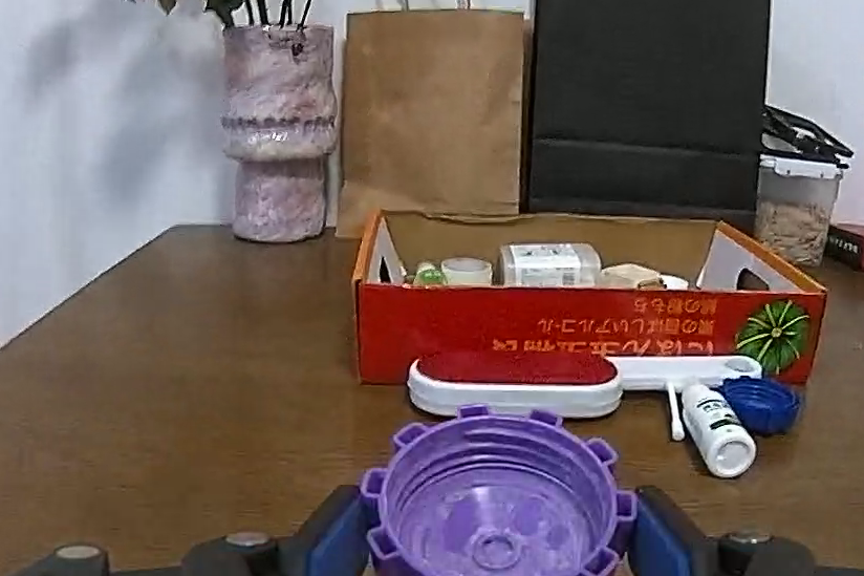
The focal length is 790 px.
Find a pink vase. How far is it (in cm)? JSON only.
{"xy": [281, 97], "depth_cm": 78.7}
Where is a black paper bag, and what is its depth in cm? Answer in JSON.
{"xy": [648, 73], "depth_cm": 79.7}
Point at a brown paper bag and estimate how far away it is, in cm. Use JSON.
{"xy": [432, 83], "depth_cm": 84.6}
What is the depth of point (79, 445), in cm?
40.9
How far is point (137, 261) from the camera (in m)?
0.764
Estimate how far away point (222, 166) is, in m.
0.931
